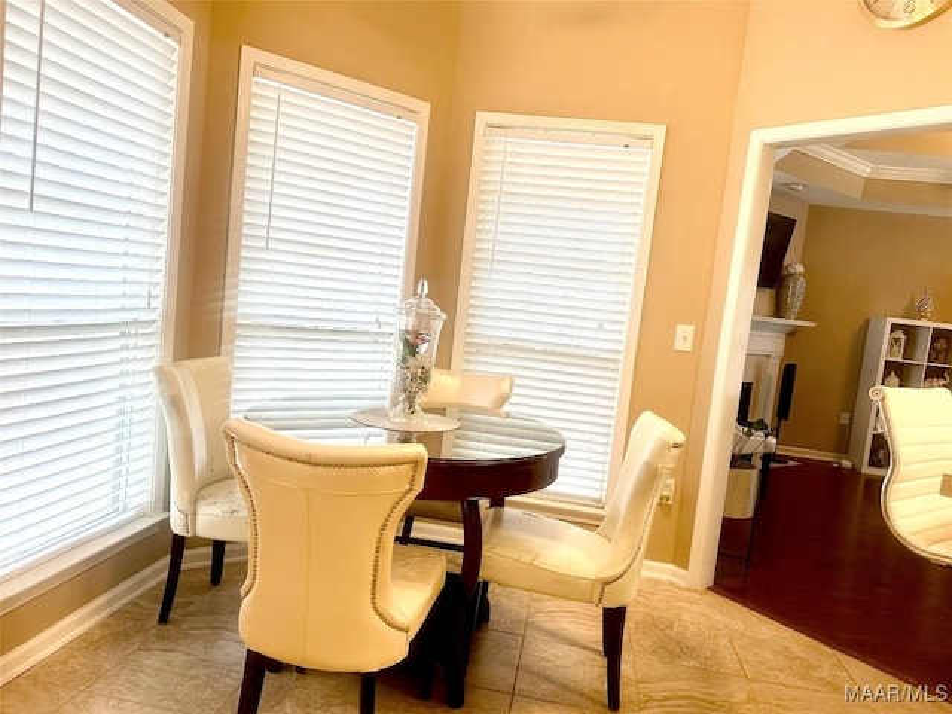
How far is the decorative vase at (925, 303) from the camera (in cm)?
632.6
